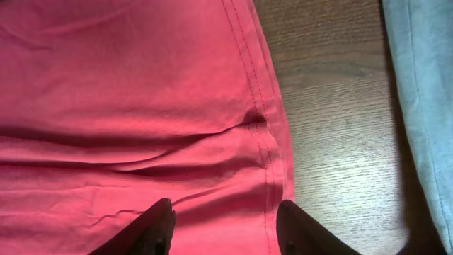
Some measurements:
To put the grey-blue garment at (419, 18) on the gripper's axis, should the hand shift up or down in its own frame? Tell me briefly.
The gripper should go up.
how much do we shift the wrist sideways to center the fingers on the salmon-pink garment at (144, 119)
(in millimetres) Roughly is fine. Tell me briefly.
That's 66 mm to the left.
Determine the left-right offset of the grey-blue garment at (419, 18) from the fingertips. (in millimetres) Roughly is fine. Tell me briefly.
Looks like 123 mm to the right.
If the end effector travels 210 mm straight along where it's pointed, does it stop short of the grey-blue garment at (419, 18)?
Nope.
